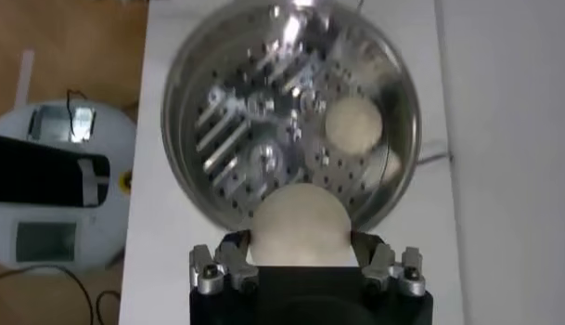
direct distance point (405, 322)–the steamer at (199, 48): 0.329 m
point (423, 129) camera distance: 0.585 m
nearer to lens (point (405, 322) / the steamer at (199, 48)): point (405, 322)
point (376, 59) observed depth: 0.388 m
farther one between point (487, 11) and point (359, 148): point (487, 11)
